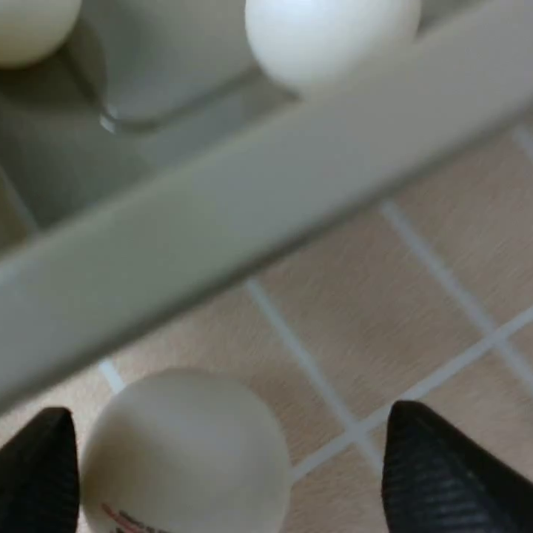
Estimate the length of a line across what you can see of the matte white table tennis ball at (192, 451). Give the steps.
Actual span: about 3.6 cm
Edge pixels: (84, 451), (287, 451)
Apparent span = 287 - 84 = 203 px
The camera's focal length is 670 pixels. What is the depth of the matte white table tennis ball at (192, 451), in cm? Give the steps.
Distance from the camera = focal length * actual span / apparent span = 670 * 3.6 / 203 = 11.9 cm
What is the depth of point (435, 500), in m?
0.10
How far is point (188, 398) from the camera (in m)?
0.12
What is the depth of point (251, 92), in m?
0.17
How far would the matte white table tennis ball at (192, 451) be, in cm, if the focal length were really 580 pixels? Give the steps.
Distance from the camera = focal length * actual span / apparent span = 580 * 3.6 / 203 = 10.3 cm
